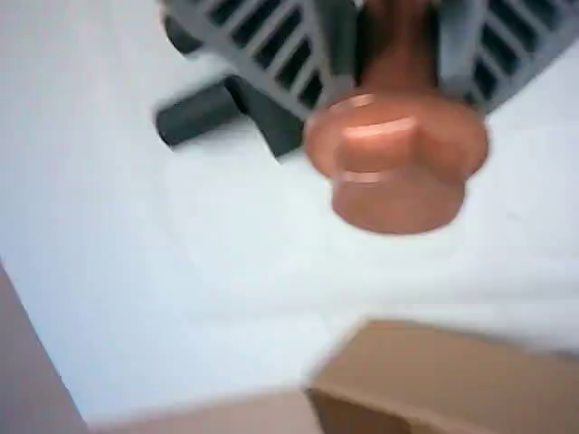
Which one's further back, the spot at pixel column 393, row 74 or the spot at pixel column 183, row 78?
the spot at pixel column 183, row 78
Which one's further back, the spot at pixel column 356, row 142 or the spot at pixel column 416, row 250?
the spot at pixel column 416, row 250
What distance separates the spot at pixel column 359, row 238 from the camera? No need to be exact.
0.33 meters
depth of the spot at pixel column 473, row 257
No need to be exact.
0.33 meters
